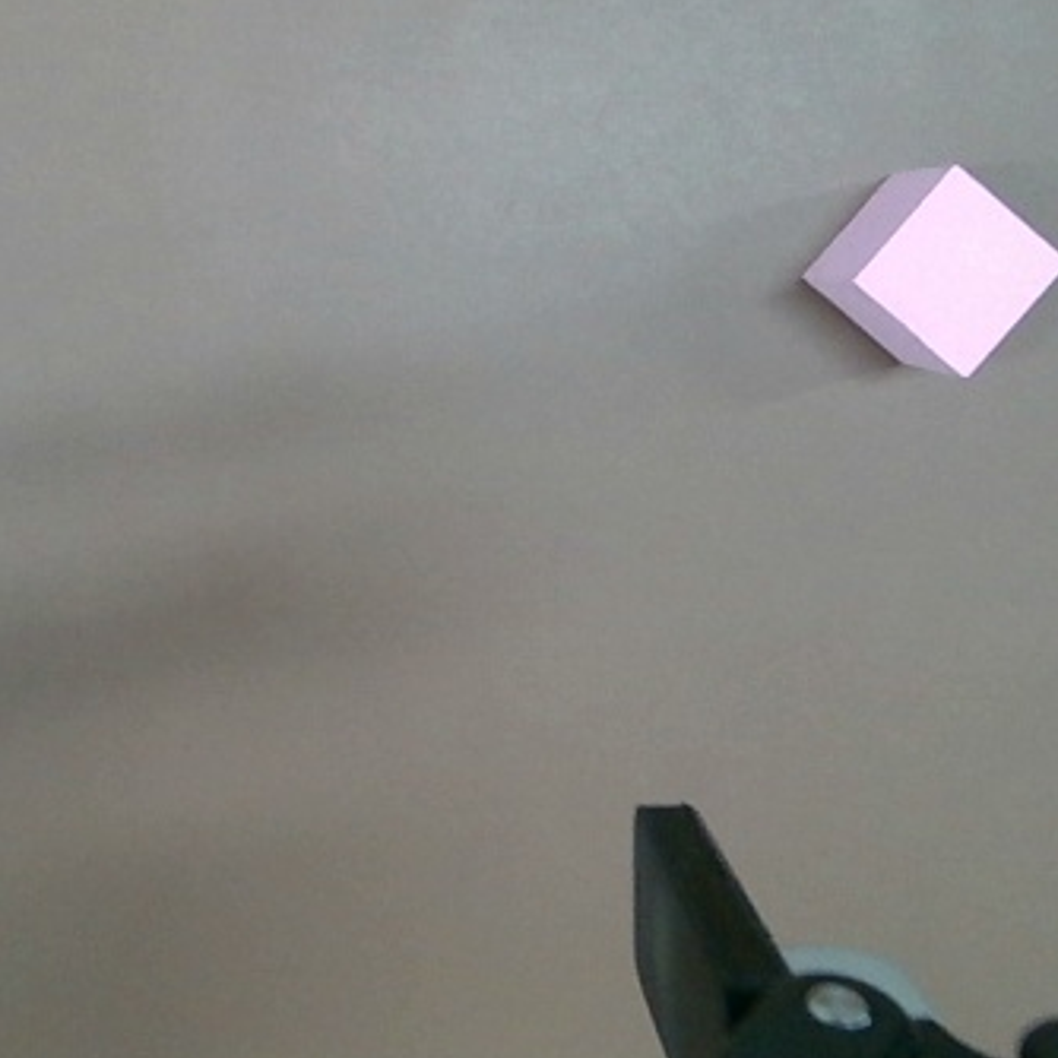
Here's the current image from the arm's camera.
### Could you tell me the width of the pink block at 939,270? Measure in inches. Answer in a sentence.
For the pink block at 939,270, the width is 3.1 in.

